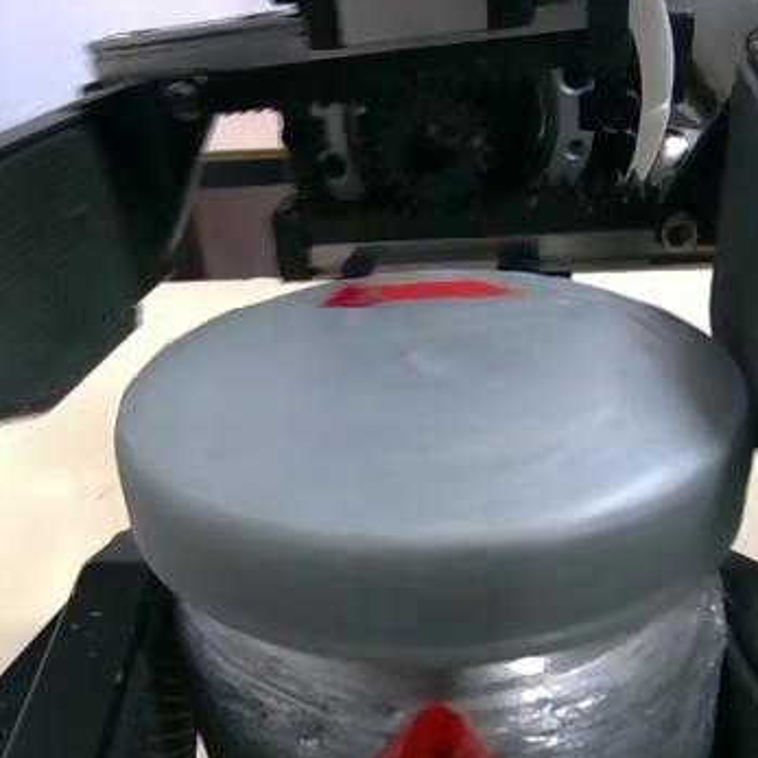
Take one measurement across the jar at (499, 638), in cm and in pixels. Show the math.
Real size ≈ 4.2 cm
Opposite edges: (184, 638), (724, 638)
Size in the image = 724 − 184 = 540 px
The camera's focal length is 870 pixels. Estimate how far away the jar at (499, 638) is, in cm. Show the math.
Distance from the camera = focal length × real size / size in the image = 870 × 4.2 / 540 = 6.8 cm
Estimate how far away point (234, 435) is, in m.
0.06
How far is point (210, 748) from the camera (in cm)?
7.6
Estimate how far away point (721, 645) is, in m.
0.07
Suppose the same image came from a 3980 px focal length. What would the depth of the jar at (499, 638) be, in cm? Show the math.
Distance from the camera = focal length × real size / size in the image = 3980 × 4.2 / 540 = 31.0 cm
